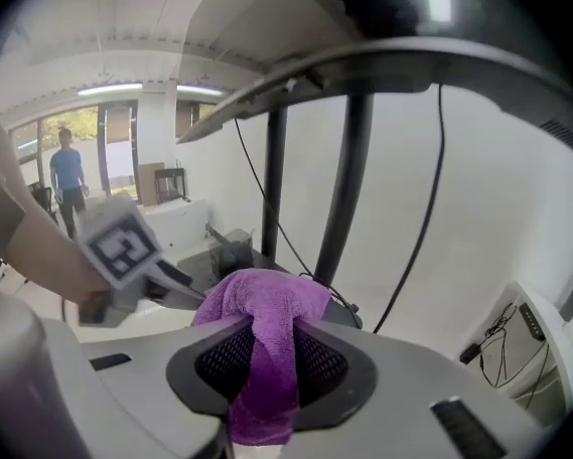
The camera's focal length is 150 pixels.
Q: Report the point-to-point distance between the point at (x=364, y=306) and the purple cloth at (x=264, y=308). Answer in centimetres. Number only.
A: 76.4
Q: Which one's nearer, the purple cloth at (x=264, y=308) or the point at (x=182, y=160)?
A: purple cloth at (x=264, y=308)
Q: How much more distant from the viewpoint is the point at (x=294, y=188) than the point at (x=217, y=335) (centimetres)? Number only.
A: 75.3
Q: Distance of the point at (x=153, y=221) relative to the point at (x=217, y=335) (centimetres)? Number only.
A: 166.7
Q: how far the point at (x=294, y=188) from the point at (x=175, y=164)
Answer in centimetres. Number only.
A: 287.5
Q: Tell me the distance between the point at (x=182, y=160) and the point at (x=270, y=315). Answer in centimetres. Number only.
A: 288.9
Q: How far back from the lens is the point at (x=270, y=315) (centimetres)? Number only.
A: 9.0
Q: Please identify which of the point at (x=153, y=221) and the point at (x=175, y=164) is nearest the camera.
A: point at (x=153, y=221)
